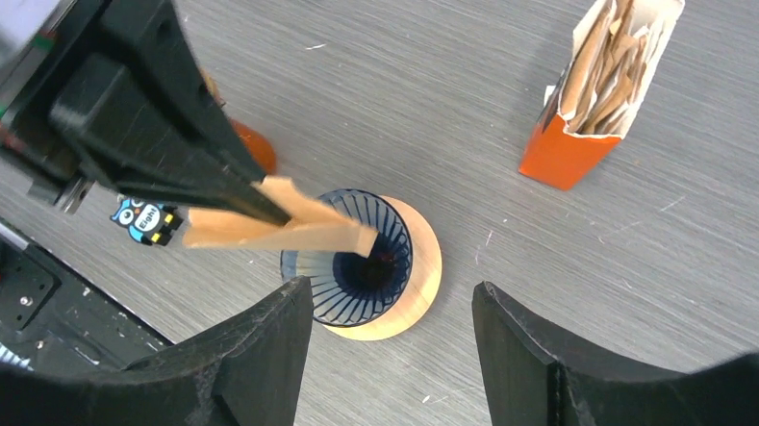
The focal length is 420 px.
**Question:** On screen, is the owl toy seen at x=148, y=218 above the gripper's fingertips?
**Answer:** Yes.

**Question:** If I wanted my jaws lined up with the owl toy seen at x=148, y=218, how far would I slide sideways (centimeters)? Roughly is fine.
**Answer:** Left 28 cm.

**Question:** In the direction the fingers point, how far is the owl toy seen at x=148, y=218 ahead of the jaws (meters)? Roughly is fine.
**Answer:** 0.23 m.

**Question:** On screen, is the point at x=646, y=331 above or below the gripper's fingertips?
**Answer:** Below.

